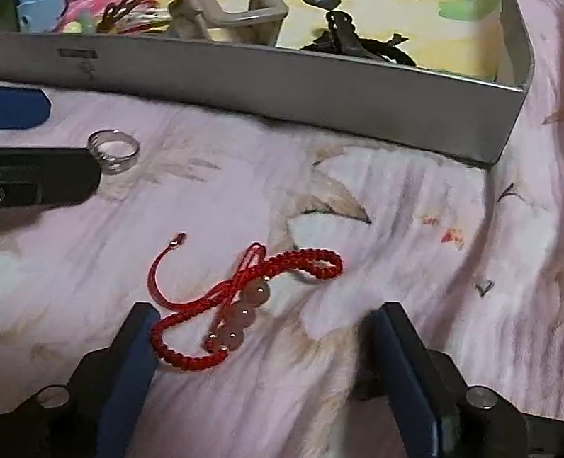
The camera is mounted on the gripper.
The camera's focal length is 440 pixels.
- Please report the distance between the lens and point (387,401). A rough figure will do.
- ~10 cm
- what is distance of point (434,173) to the camera
A rough figure will do.
- ~14 cm
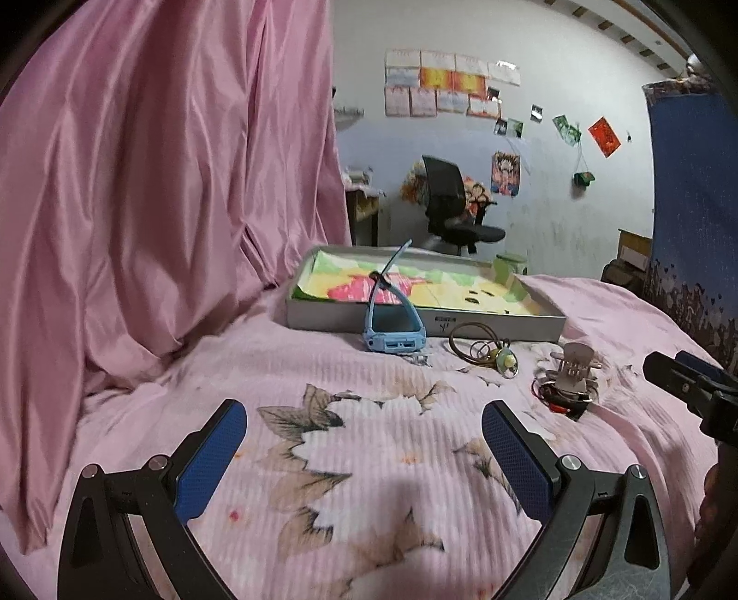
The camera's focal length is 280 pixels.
- Please report the distance between the lens and point (572,280). A rough figure will do.
- ~62 cm
- what is distance of point (170,218) to the camera
A rough figure will do.
- ~35 cm
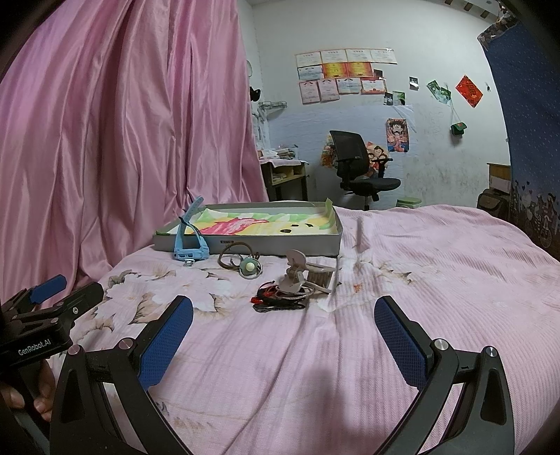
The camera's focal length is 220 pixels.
- Please report the distance between the lens and point (242,172). A rough figure will do.
- ~119 cm
- what is distance of point (445,155) to the camera
A rough figure will do.
- ~169 cm
